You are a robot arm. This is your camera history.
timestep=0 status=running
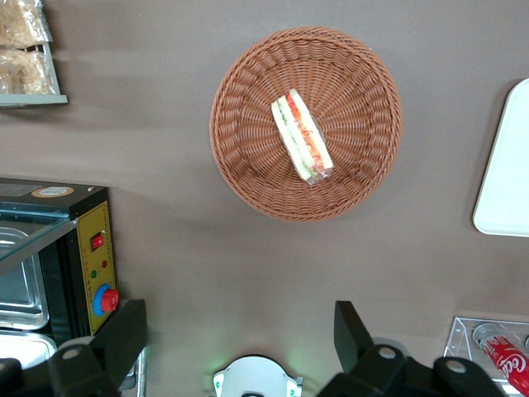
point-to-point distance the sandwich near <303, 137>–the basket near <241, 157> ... 137 mm
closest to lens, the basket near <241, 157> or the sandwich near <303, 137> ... The sandwich
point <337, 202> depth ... 537 mm
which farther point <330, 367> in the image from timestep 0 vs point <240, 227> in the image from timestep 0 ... Point <330, 367> in the image from timestep 0
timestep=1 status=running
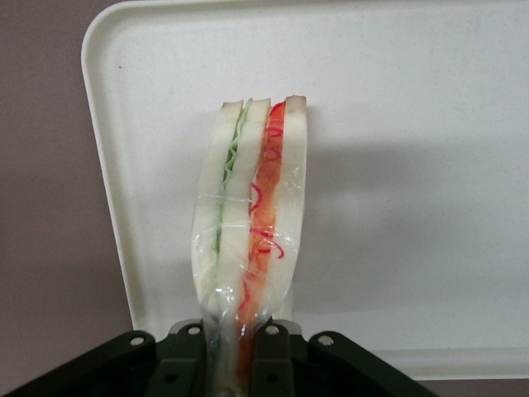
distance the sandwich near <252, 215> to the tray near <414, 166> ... 131 mm
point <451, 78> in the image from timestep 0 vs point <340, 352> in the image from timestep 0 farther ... Point <451, 78> in the image from timestep 0
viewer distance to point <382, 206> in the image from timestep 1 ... 217 mm
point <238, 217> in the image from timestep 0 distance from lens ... 603 mm
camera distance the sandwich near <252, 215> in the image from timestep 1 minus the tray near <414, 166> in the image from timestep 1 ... -75 mm
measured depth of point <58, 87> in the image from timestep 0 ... 532 mm
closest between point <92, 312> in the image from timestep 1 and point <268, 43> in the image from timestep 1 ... Point <268, 43> in the image from timestep 1
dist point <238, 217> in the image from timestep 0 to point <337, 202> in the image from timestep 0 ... 186 mm
